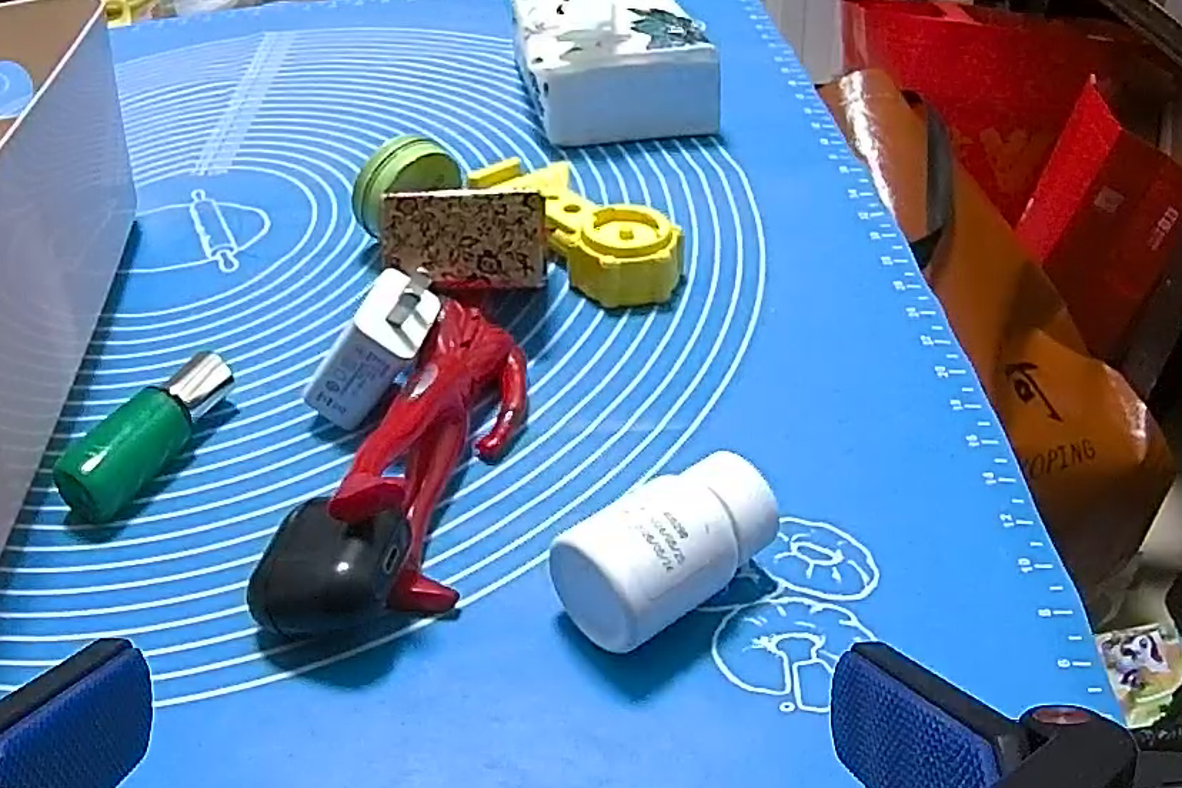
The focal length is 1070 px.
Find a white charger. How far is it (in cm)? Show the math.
Location: (363, 360)
Edge pixels: (329, 425), (424, 273)
Size in pixels = sqrt((424 - 329)^2 + (425 - 273)^2) = 179 px
Physical size: about 6.3 cm
Depth = focal length * physical size / size in pixels = 1070 * 6.3 / 179 = 37.7 cm
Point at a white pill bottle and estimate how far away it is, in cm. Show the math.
Location: (664, 550)
Edge pixels: (566, 613), (767, 480)
Size in pixels = sqrt((767 - 566)^2 + (613 - 480)^2) = 241 px
Physical size: about 6.9 cm
Depth = focal length * physical size / size in pixels = 1070 * 6.9 / 241 = 30.6 cm
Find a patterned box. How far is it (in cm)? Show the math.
Location: (463, 236)
Edge pixels: (380, 239), (547, 239)
Size in pixels = 547 - 380 = 167 px
Physical size: about 6.2 cm
Depth = focal length * physical size / size in pixels = 1070 * 6.2 / 167 = 39.7 cm
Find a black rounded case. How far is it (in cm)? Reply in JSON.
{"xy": [324, 573], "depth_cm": 29.3}
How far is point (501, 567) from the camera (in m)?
0.327
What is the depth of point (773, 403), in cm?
37.9
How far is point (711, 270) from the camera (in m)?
0.445
